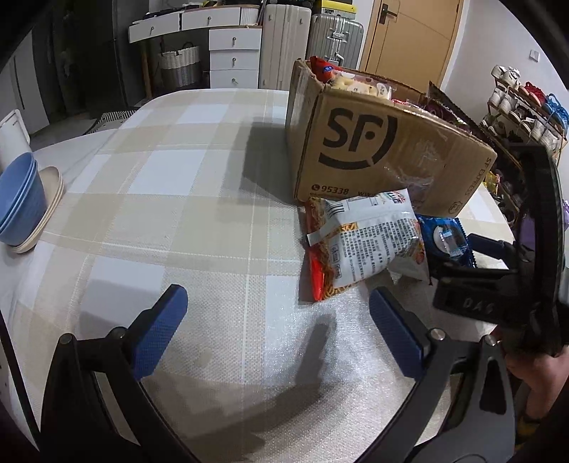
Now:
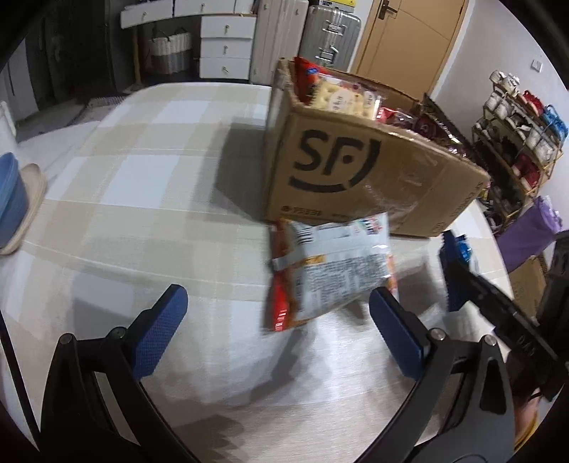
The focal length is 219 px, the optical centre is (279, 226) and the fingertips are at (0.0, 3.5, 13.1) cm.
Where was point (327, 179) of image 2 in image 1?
[353, 156]
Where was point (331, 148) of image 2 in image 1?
[355, 125]
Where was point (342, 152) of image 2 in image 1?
[365, 129]
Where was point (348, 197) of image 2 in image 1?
[372, 174]
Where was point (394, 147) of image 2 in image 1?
[409, 124]
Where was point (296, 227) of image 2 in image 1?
[327, 201]
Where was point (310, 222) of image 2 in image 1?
[337, 201]
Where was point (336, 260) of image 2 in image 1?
[368, 226]
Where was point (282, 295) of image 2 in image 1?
[318, 267]
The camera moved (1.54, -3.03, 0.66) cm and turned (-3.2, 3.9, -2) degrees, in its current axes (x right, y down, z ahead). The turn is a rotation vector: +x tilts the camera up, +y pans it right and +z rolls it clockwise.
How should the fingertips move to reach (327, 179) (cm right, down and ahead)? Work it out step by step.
Same point in image 1: (353, 156)
Lens distortion: too large to triangulate
Depth ≈ 16.6 cm
Right of the camera ≈ 3.8 cm
Down from the camera ≈ -3.7 cm
Offset = (right, down, depth) - fingertips = (3.8, -3.7, 16.6) - (0.0, 3.5, 13.1) = (3.8, -7.2, 3.5) cm
Between the fingers? no
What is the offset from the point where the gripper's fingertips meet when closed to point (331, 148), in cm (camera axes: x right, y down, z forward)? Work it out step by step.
Same point in image 1: (355, 125)
Lens distortion: too large to triangulate
Depth ≈ 14.3 cm
Right of the camera ≈ 3.7 cm
Down from the camera ≈ -5.5 cm
Offset = (right, down, depth) - fingertips = (3.7, -5.5, 14.3) - (0.0, 3.5, 13.1) = (3.7, -9.0, 1.2) cm
Between the fingers? no
